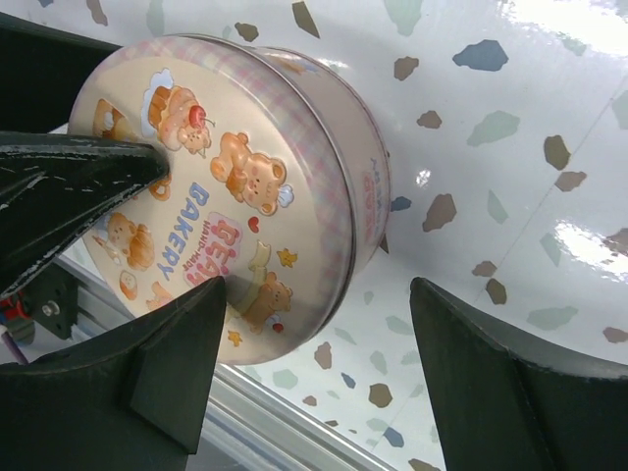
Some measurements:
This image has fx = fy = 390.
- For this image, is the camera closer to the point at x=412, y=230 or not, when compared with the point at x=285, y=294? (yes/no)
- No
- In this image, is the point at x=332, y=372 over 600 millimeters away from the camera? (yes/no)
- No
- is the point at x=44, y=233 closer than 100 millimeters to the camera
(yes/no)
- No
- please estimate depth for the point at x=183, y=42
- The camera is 125 millimeters from the point at x=183, y=42.
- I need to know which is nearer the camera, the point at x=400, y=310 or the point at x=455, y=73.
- The point at x=455, y=73 is closer to the camera.
